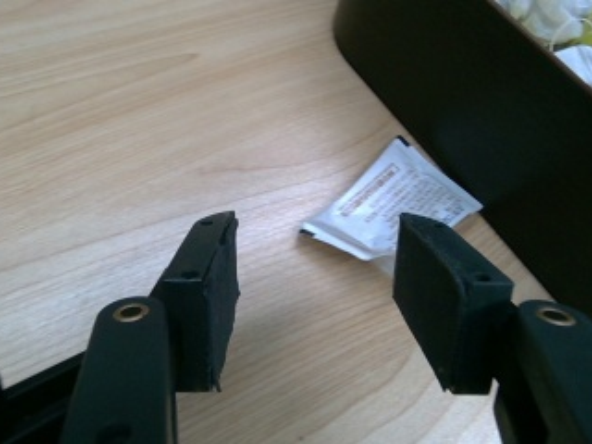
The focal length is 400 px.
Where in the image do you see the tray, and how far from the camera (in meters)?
(478, 139), 0.151 meters

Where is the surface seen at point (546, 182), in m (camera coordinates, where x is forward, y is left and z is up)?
(0.137, -0.083, 0.013)

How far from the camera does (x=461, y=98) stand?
14.9 centimetres

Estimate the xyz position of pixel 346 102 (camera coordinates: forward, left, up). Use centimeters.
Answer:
(18.0, -2.2, 5.3)

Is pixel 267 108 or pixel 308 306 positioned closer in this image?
pixel 308 306

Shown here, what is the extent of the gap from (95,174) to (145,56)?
62 millimetres

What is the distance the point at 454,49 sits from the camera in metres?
0.143

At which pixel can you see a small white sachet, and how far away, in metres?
(389, 200), 0.155 metres

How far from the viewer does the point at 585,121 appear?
0.389ft

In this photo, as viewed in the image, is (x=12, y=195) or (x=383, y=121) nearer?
(x=12, y=195)

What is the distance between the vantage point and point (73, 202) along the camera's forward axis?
13.7 cm

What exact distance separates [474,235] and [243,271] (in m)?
0.092

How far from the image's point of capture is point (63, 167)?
142 millimetres

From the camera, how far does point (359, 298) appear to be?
14.1 centimetres

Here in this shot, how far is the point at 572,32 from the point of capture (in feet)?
0.499

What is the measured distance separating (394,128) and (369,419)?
11.7 cm

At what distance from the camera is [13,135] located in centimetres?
14.3

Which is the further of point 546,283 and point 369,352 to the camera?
point 546,283

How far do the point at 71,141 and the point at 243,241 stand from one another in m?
0.076
